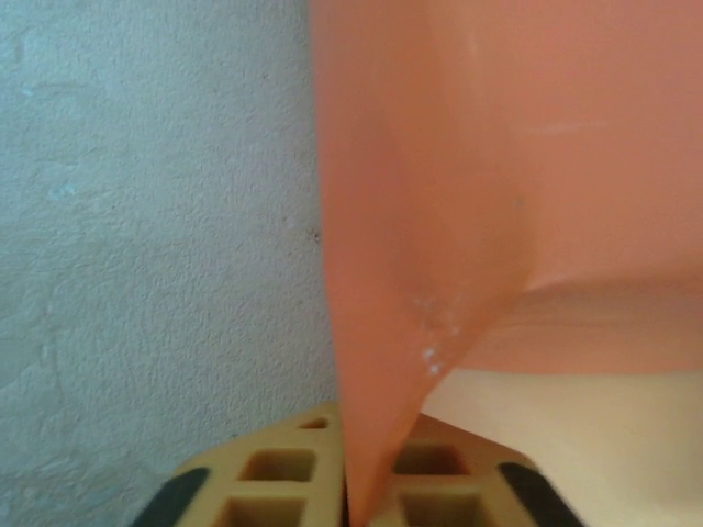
Q: Please estimate how far point 626,237 lies from point 486,266. Answer in centimetres. Answer in JSON.
A: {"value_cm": 4.4}
Q: If you stretched a string from point 595,44 straight to point 668,485, how long would it be? Answer in centimetres. Answer in JSON.
A: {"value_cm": 13.5}
Q: I'd like to know which is nearer the camera: point 595,44 or point 173,165. Answer in JSON.
A: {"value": "point 173,165"}
Q: In this picture, how far from the camera is point 626,237? Answer in centimetres. Answer in JSON.
A: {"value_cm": 12.8}
Q: What's the depth of point 668,485 in this frame? Answer in centimetres. Answer in JSON.
A: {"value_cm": 11.4}
Q: How much more distant than point 267,155 is point 486,266? Answer in centimetres. Answer in JSON.
A: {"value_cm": 2.1}
